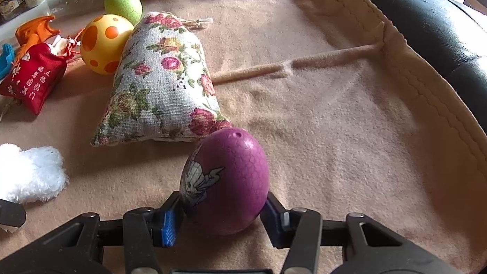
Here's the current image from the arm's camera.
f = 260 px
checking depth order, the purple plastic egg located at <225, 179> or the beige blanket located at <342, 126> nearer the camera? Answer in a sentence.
Between the purple plastic egg located at <225, 179> and the beige blanket located at <342, 126>, the one more in the foreground is the purple plastic egg.

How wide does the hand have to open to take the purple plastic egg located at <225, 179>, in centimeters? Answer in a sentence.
Measured across, the purple plastic egg located at <225, 179> comes to 3.8 centimeters.

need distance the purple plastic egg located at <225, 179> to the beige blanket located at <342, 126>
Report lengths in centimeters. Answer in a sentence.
The straight-line distance between the purple plastic egg located at <225, 179> and the beige blanket located at <342, 126> is 14.5 centimeters.

